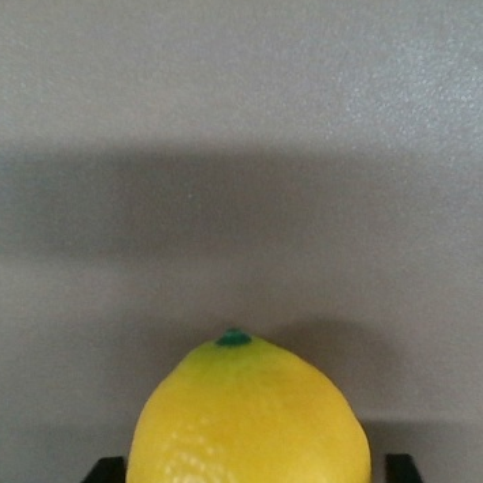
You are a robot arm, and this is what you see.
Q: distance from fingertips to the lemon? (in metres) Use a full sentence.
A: The gap from the gripper tips to the lemon is around 0.054 metres.
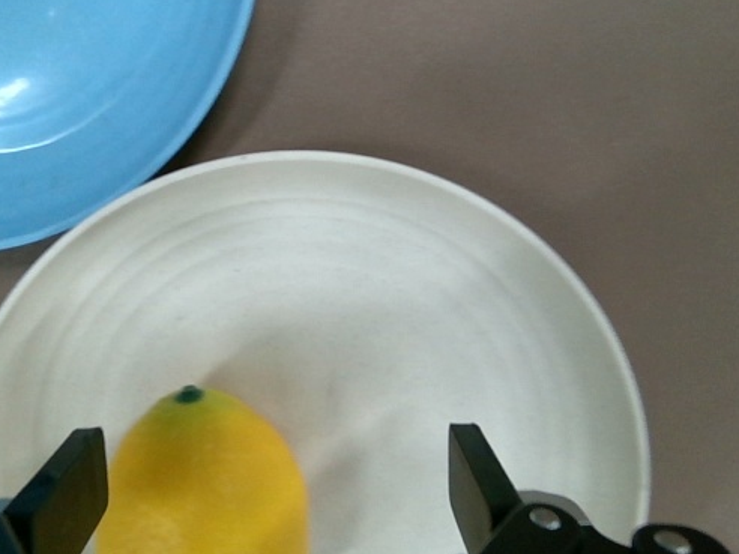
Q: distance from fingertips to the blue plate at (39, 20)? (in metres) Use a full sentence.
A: The gap from the gripper tips to the blue plate is around 0.153 metres.
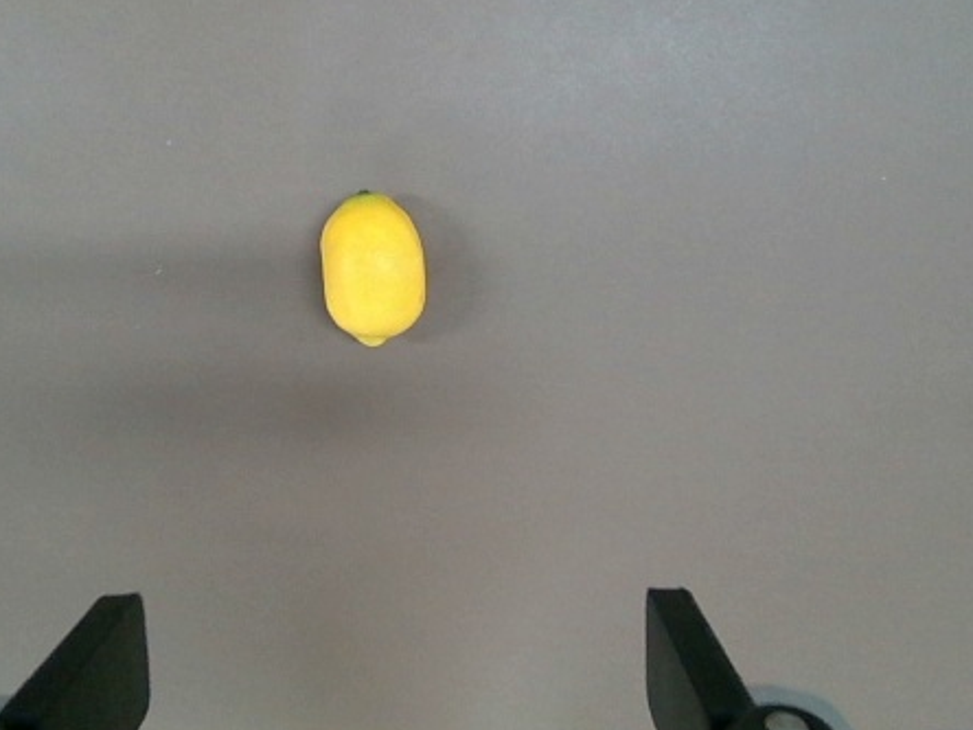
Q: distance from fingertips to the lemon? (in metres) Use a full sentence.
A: The gap from the gripper tips to the lemon is around 0.330 metres.
